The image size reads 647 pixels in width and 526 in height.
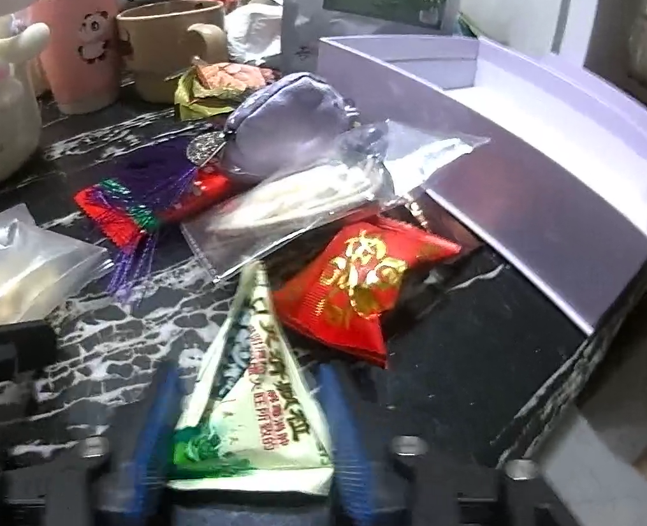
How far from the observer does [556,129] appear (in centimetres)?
31.3

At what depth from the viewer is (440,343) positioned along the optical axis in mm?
147

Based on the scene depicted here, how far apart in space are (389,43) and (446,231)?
169 mm

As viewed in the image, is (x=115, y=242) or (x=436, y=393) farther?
(x=115, y=242)

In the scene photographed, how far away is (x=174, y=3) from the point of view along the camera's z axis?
268mm

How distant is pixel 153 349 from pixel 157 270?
40 millimetres

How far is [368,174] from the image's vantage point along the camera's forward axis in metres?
0.142

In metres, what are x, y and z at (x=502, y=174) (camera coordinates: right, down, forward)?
(0.086, -0.041, 0.169)

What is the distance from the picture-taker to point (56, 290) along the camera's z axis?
4.54 inches

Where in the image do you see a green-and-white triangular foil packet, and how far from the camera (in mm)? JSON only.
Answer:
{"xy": [259, 399], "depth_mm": 99}

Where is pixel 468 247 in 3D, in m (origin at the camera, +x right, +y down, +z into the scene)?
(0.069, -0.008, 0.178)

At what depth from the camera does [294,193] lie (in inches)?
5.38

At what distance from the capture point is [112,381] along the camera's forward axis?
0.116 m

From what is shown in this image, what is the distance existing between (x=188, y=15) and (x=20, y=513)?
28.2cm

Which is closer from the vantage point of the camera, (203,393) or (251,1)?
(203,393)

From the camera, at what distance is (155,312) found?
139 millimetres

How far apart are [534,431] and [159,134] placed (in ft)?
0.872

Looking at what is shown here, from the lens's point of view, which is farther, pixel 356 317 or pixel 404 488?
pixel 356 317
